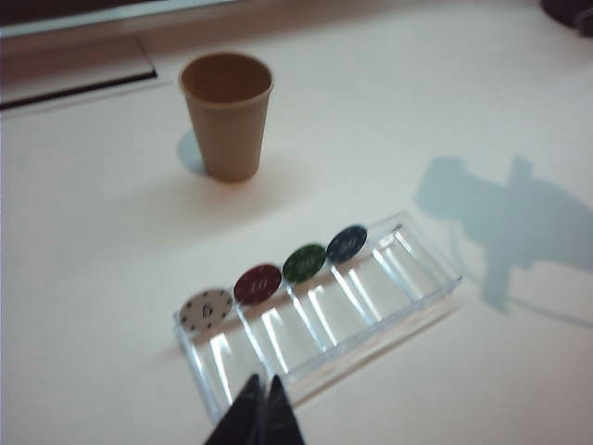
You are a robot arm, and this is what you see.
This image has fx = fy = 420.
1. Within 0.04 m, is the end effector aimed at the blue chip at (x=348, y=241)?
No
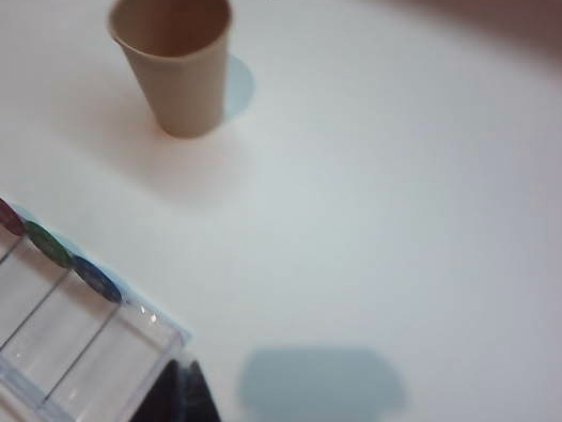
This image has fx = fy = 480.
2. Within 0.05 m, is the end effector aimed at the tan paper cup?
Yes
